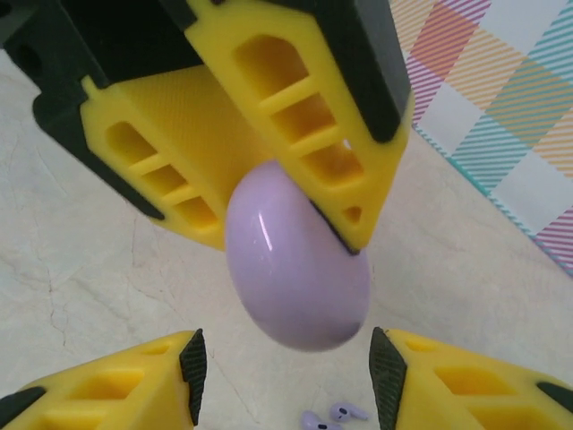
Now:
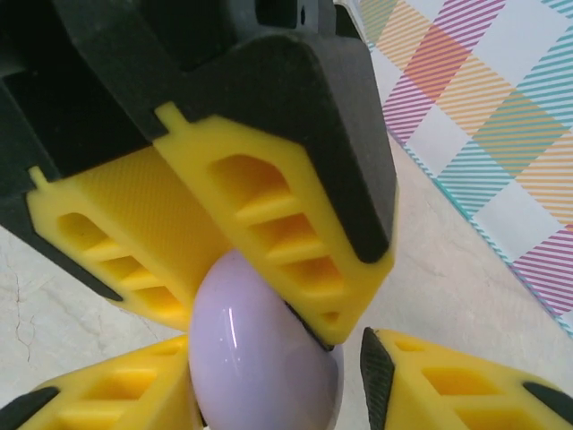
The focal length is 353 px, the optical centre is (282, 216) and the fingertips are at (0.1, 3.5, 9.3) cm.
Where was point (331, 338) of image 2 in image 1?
[355, 239]
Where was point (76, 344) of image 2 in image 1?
[107, 329]
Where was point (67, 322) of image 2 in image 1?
[97, 309]
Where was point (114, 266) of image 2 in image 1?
[155, 181]
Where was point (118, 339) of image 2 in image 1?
[147, 322]
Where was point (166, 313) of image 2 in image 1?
[202, 228]
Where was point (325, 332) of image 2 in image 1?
[349, 233]
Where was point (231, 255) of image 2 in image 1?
[262, 166]
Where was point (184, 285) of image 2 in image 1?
[218, 193]
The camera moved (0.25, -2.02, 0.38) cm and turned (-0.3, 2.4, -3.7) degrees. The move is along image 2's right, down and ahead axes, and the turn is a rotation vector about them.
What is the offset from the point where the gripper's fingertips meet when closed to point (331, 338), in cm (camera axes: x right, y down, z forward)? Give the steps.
Match in image 1: (355, 239)
Lens distortion: small
Without the rotation = (355, 239) rotated by (0.3, -2.4, 3.7) degrees = (338, 241)
Parallax in y = 241 - 338 = -97 px
Pixels from centre = 241 - 216 = 25 px
Depth = (focal length · move down - pixels from centre · move ahead) / parallax = (353 · (-2.02) - 25 · 0.38) / (-97) = (-713.06 - 9.5) / (-97) = -722.56 / (-97) = 7.4 cm
Right of the camera = (x - centre x) · depth / focal length = (331 - 282) · 7.4 / 353 = 1.0 cm
Down from the camera = (y - centre y) · depth / focal length = (338 - 216) · 7.4 / 353 = 2.6 cm
From the fingertips = (right, down, depth) - fingertips = (1.0, 2.6, 7.4) - (0.1, 3.5, 9.3) = (0.9, -0.9, -1.9) cm
Would closing now pinch that exact spot? maybe
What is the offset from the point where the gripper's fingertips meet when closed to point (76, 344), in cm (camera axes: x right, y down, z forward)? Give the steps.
Match in image 1: (107, 329)
Lens distortion: small
Without the rotation = (107, 329) rotated by (0.3, -2.4, 3.7) degrees = (81, 317)
Parallax in y = 317 - 344 = -27 px
Pixels from centre = 317 - 216 = 101 px
Depth = (focal length · move down - pixels from centre · move ahead) / parallax = (353 · (-2.02) - 101 · 0.38) / (-27) = (-713.06 - 38.38) / (-27) = -751.44 / (-27) = 27.8 cm
Right of the camera ≈ -16.4 cm
Down from the camera ≈ 10.2 cm
From the fingertips = (right, down, depth) - fingertips = (-16.4, 10.2, 27.8) - (0.1, 3.5, 9.3) = (-16.5, 6.7, 18.5) cm
Would closing now pinch that exact spot? no
